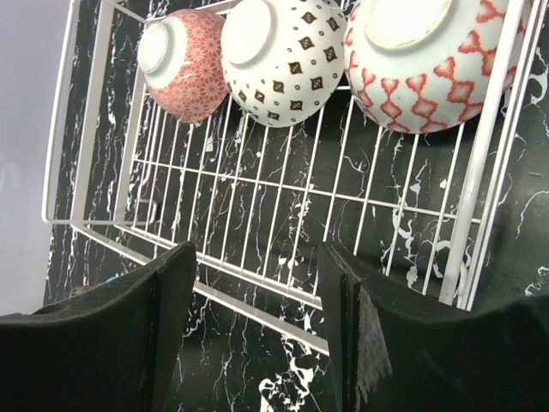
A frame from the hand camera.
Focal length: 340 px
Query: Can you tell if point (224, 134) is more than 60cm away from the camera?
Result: No
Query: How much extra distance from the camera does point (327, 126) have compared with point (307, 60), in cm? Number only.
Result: 7.8
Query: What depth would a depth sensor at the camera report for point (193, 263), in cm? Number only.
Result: 14.1
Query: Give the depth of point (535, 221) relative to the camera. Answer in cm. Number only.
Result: 22.7
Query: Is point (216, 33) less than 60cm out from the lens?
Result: Yes
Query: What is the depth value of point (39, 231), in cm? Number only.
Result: 68.5
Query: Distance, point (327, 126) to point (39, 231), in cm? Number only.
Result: 65.7
